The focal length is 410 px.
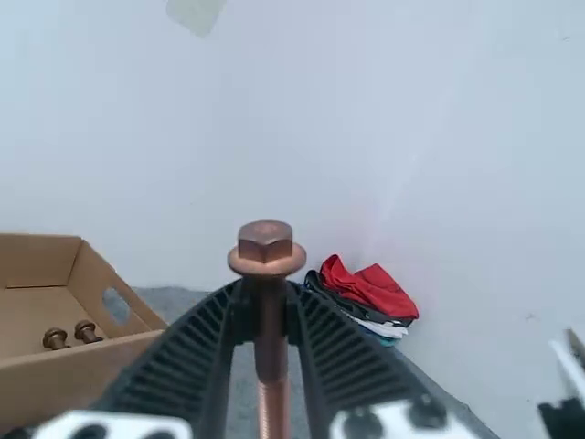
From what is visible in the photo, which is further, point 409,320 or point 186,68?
point 409,320

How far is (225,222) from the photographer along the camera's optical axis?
0.620 m

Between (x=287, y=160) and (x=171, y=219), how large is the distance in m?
0.198

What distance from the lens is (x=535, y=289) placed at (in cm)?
61.9

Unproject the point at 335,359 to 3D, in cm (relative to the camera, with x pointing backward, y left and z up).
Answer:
(-9.0, -1.0, -3.1)

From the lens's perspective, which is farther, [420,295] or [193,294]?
[420,295]

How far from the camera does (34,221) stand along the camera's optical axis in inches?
18.35

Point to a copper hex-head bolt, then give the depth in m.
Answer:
[265, 251], 0.110 m

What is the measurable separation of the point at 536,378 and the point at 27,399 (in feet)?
2.087

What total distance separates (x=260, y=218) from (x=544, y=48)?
0.522 m

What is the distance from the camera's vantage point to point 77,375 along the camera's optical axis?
32.3 cm

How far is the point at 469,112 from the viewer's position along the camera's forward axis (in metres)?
0.733

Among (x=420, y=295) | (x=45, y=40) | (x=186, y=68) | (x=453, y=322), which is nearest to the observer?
(x=45, y=40)

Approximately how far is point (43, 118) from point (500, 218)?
0.650 m

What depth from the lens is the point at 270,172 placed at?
0.630m

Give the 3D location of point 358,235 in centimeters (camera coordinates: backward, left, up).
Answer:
(-82.9, -13.6, -3.2)

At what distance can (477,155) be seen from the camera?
71.1cm

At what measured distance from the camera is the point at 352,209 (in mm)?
782
